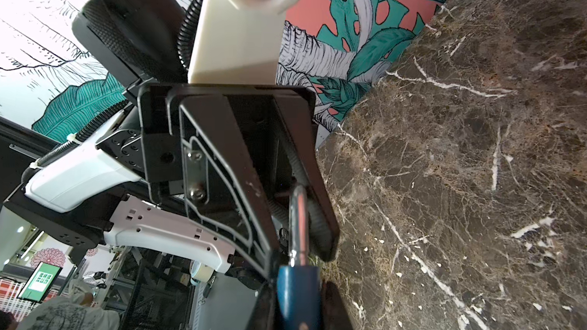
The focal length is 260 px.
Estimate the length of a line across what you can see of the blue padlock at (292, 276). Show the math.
Physical size ≈ 1.3 cm
Edge pixels: (277, 276), (320, 277)
Size in pixels = √((320 - 277)² + (277 - 276)²) = 43 px
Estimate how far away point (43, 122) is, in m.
0.623
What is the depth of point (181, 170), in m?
0.145
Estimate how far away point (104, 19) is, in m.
0.162
